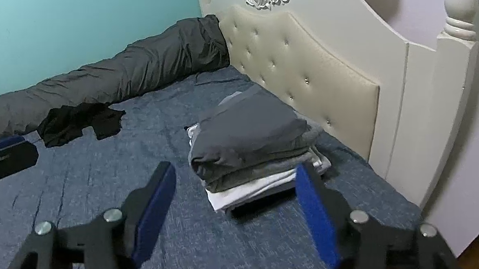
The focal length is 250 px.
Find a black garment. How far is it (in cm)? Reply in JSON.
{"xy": [62, 125], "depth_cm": 94.9}
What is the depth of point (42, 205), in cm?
59.7
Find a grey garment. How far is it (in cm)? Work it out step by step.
Location: (252, 129)
Edges: (189, 161), (295, 112)
Apparent span = sqrt((295 - 189)^2 + (161 - 112)^2) = 117 px
Actual span: about 22.0 cm
Depth = focal length * actual span / apparent span = 250 * 22.0 / 117 = 47.0 cm
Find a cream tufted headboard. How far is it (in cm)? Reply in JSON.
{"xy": [298, 28], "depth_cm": 64.7}
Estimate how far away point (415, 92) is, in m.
0.37
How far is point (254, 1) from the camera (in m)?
0.84
